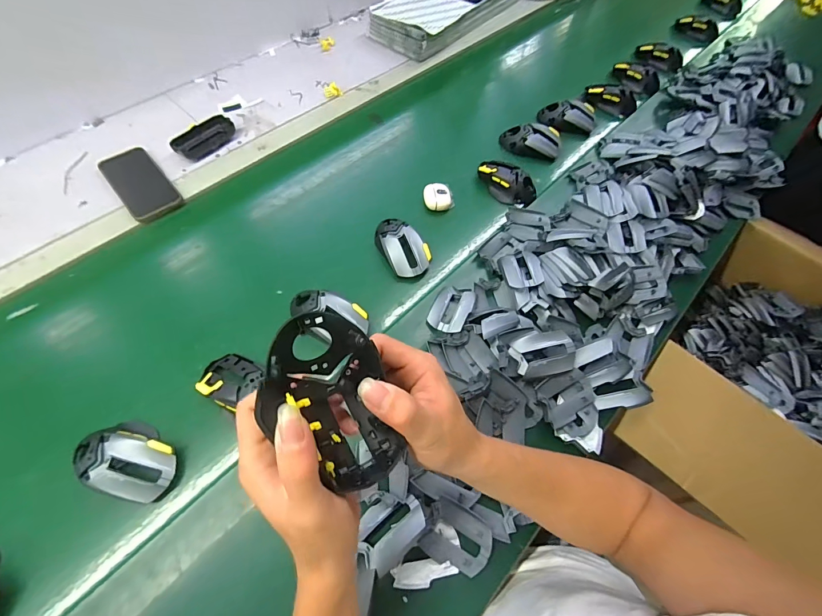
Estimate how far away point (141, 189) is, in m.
0.608
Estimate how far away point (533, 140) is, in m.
0.704
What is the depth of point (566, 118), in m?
0.751
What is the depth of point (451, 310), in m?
0.520
